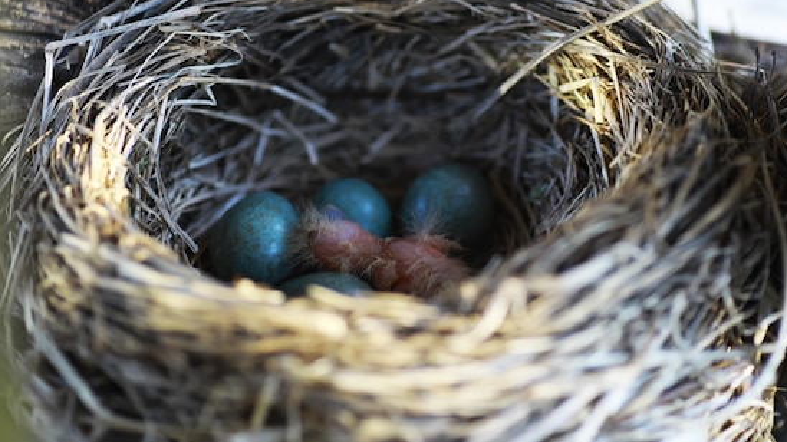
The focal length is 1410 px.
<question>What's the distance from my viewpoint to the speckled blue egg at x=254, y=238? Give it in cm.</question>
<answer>roughly 35.8 centimetres</answer>
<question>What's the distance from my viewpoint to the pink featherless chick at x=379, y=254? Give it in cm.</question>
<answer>roughly 36.5 centimetres</answer>
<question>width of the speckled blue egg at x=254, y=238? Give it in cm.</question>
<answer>roughly 2.2 centimetres</answer>
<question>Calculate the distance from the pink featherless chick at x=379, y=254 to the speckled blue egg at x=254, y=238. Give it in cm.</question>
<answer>roughly 3.2 centimetres</answer>
